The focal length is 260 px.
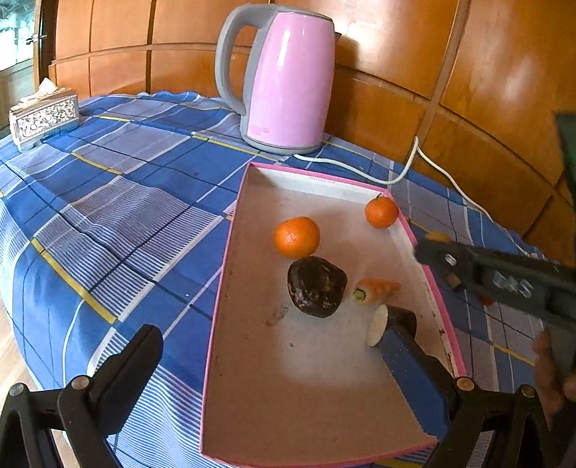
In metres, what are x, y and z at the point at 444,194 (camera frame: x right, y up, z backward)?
(0.313, 0.083, -0.457)

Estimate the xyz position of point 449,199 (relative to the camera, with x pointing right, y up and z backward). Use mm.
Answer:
(322, 72, -449)

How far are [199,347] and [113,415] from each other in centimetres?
10.9

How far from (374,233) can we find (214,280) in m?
0.189

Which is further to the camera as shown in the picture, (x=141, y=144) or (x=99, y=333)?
(x=141, y=144)

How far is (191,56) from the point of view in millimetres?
548

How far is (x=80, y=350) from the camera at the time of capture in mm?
136

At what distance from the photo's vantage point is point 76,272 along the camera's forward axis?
173mm

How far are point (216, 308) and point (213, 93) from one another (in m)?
0.626

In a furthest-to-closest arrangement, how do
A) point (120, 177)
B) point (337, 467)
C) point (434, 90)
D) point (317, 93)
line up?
point (434, 90) → point (317, 93) → point (120, 177) → point (337, 467)

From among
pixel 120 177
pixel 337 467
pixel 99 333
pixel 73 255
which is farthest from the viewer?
pixel 120 177

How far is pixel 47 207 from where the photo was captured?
0.220 metres

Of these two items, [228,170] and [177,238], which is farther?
[228,170]

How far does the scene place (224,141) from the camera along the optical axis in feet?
1.341

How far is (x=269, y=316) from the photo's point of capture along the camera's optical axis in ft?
0.623

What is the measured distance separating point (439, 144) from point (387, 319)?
0.468 meters

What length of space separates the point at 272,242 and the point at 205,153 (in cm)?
20.9

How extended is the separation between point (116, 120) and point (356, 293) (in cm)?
58.1

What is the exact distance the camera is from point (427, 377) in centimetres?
6.8

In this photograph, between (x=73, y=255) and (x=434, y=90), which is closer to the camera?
(x=73, y=255)

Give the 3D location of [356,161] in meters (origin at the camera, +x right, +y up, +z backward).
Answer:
(0.125, 0.132, -0.455)

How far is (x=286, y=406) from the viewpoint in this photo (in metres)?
0.140

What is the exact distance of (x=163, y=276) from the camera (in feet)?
0.639
